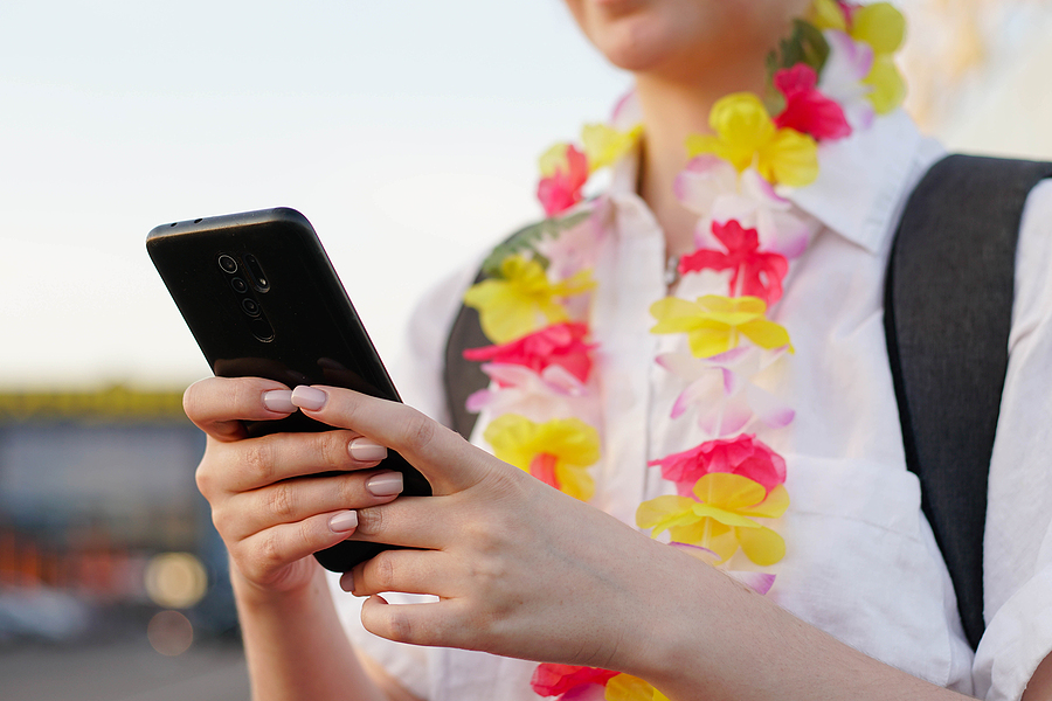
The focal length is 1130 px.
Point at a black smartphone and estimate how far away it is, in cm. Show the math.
Pixel: (276, 320)
Endpoints: (206, 219), (385, 548)
Apparent span = √((385 - 206)² + (548 - 219)²) = 375 px
Actual span ≈ 15.6 cm
Depth = focal length × actual span / apparent span = 1130 × 15.6 / 375 = 47.0 cm
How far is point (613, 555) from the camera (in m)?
0.457
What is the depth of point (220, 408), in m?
0.477
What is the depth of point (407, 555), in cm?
45.8
